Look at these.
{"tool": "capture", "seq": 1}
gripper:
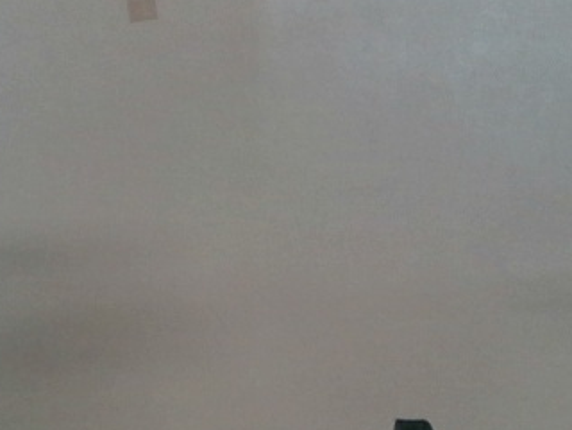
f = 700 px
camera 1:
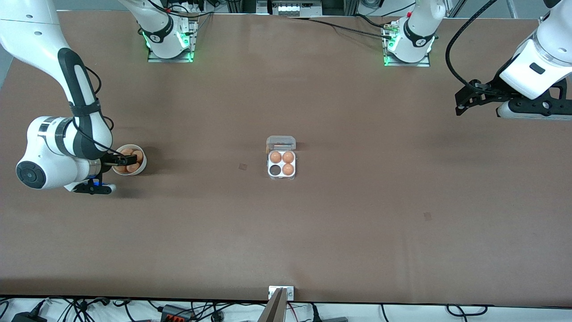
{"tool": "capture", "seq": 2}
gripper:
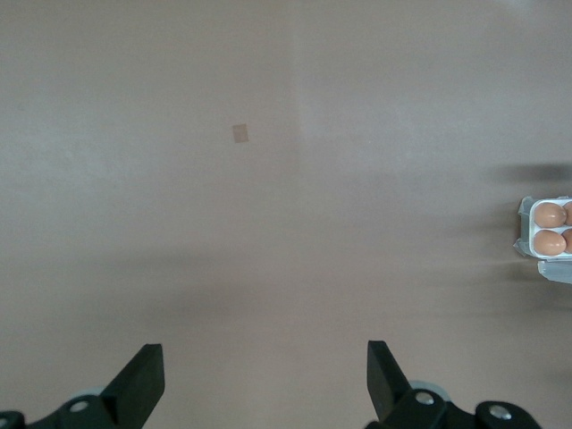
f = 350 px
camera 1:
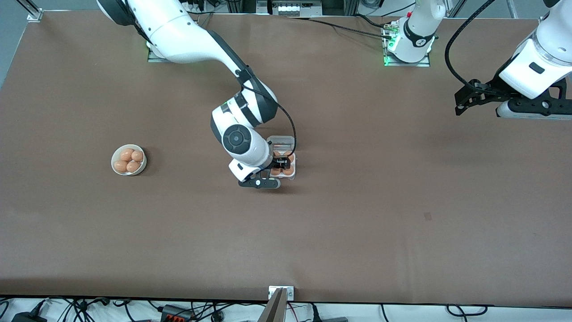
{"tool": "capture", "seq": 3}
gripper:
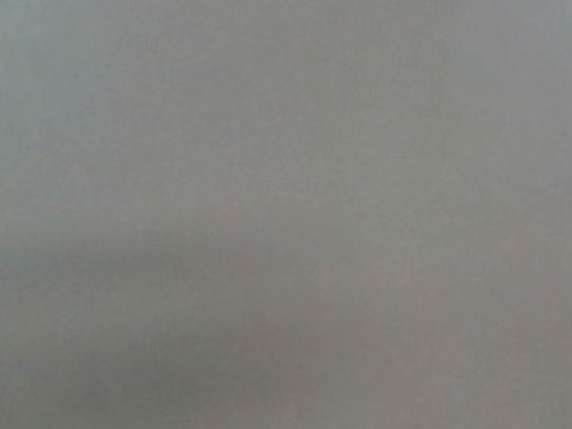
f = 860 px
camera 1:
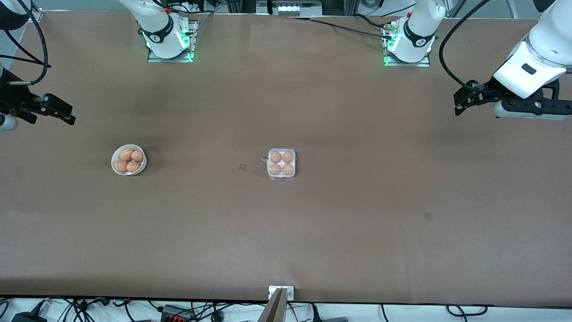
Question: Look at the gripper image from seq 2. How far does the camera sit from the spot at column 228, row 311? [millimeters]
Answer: That's 610 mm.

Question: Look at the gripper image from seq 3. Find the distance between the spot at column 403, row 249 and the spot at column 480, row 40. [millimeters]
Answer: Straight line: 150 mm.

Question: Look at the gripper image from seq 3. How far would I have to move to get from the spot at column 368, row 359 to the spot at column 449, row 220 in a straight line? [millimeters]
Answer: Looks like 112 mm.

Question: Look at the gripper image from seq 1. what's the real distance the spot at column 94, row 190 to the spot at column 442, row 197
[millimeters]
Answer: My estimate is 300 mm.

